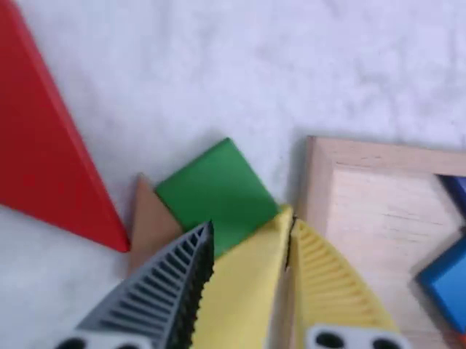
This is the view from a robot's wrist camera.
How wide is the green square seen at x=219, y=192 from the gripper's point of view, in millimeters? 34 mm
Tell me how far into the scene the green square seen at x=219, y=192 sits, measured from the camera. Give it in millimeters. 124 mm
Where along the depth axis is the red triangle seen at x=44, y=145, counting from the camera, in millimeters? 113 mm
